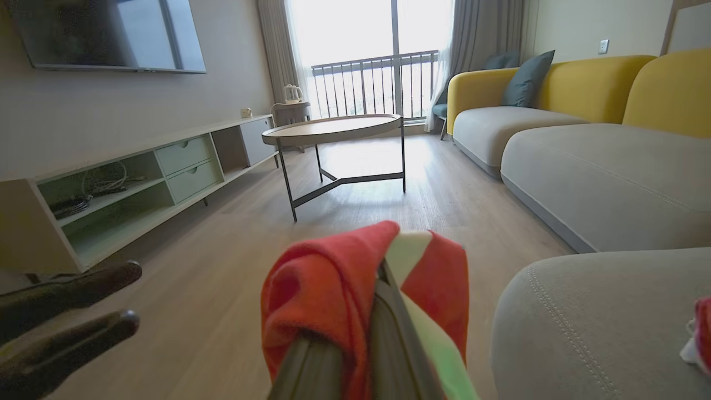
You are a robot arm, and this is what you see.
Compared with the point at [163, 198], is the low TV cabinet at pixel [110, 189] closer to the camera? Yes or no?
Yes.

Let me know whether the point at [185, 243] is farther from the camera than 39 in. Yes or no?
Yes.

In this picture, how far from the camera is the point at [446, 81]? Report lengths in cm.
Roughly 312.3 cm.

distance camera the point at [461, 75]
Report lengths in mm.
Roughly 2383 mm.

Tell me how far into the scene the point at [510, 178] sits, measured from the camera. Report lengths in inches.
Roughly 53.6 in.

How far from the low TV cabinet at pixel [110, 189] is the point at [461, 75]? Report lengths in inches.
Roughly 101.5 in.

